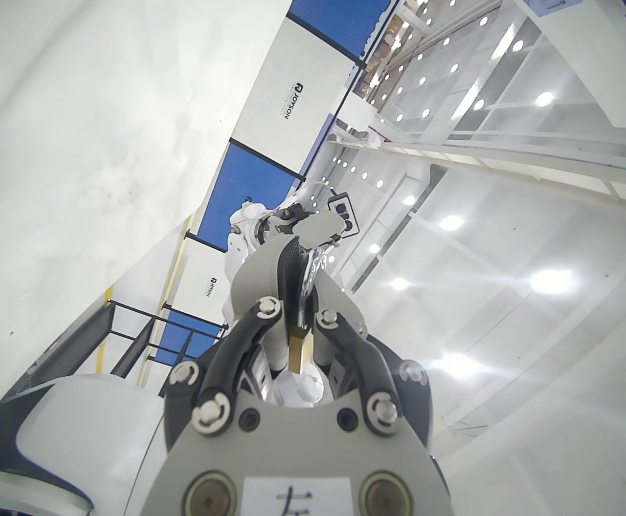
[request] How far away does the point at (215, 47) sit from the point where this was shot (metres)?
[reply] The camera is 0.299 m from the point at (215, 47).
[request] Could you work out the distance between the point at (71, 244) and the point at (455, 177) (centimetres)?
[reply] Best guess: 766.6 cm.
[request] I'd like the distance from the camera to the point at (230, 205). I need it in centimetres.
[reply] Approximately 343.1 cm.
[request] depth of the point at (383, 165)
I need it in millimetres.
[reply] Maybe 7862 mm.
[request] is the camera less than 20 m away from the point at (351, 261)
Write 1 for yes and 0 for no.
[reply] 1
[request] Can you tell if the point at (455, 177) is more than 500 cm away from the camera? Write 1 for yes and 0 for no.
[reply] 1
